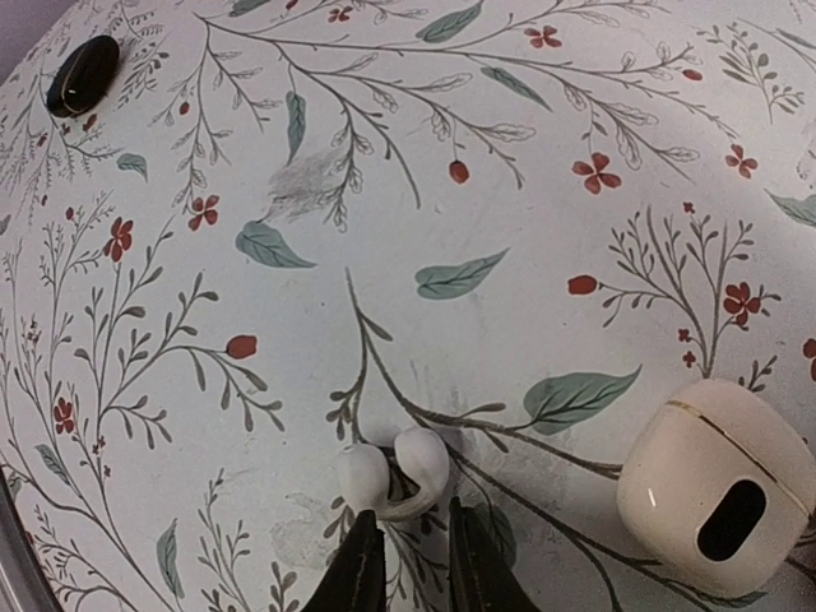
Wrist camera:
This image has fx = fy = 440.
Prompt: In millimeters, how far is the white two-lobed earpiece from the fingertips along x, y and z, given camera axes x right, y down, z forward? Positive values mean it lies in that axis's positive direction from the fingertips.
Response: -6, -8, 14

